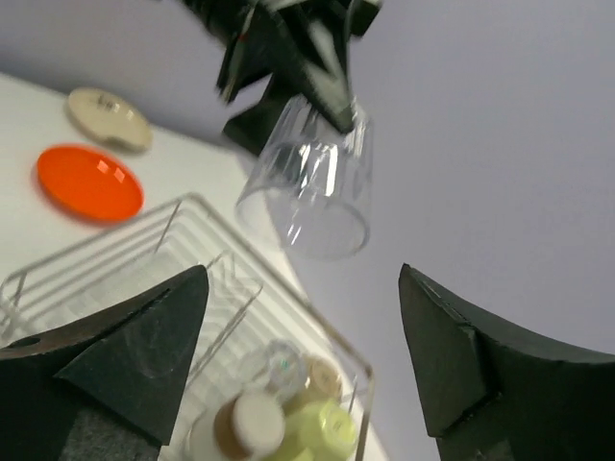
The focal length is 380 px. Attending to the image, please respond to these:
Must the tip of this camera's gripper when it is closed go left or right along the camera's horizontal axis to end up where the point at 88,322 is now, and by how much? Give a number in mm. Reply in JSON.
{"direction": "left", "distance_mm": 49}

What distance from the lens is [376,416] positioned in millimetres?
675

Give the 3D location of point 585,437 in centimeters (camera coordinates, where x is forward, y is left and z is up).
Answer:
(5.1, -3.7, -2.8)

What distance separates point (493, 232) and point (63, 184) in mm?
647

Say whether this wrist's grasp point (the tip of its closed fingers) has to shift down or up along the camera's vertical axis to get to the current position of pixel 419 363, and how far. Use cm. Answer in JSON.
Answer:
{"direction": "down", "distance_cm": 2.4}

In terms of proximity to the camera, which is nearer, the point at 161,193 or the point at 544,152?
the point at 544,152

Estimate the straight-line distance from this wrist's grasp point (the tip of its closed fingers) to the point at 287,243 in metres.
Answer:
0.068

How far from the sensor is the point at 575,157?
0.531 meters

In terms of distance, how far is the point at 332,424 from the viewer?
42.3cm

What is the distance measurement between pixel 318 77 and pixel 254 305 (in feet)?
1.701

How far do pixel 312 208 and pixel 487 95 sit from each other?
0.533 m

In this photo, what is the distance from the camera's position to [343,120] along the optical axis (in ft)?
0.697

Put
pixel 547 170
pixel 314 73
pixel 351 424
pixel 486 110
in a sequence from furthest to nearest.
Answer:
1. pixel 486 110
2. pixel 547 170
3. pixel 351 424
4. pixel 314 73

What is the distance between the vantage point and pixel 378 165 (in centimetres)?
72.5

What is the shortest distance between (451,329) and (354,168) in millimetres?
131

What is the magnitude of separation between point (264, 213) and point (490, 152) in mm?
510

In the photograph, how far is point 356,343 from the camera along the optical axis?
71.4 cm

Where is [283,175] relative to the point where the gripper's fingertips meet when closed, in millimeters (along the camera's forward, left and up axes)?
(51, 11, 47)

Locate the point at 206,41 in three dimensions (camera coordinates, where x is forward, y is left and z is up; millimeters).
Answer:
(764, 222, 381)

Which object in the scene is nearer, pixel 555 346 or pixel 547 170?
pixel 555 346

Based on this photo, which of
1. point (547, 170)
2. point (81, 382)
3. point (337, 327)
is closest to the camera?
point (81, 382)

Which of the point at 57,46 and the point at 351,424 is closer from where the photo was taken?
the point at 351,424

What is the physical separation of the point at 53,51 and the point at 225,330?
1.853ft

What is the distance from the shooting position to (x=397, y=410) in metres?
0.653

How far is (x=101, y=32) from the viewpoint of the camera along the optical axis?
0.657m

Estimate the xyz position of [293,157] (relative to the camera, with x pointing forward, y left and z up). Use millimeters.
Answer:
(202, 11, 38)

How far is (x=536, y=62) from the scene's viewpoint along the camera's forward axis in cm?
57.3
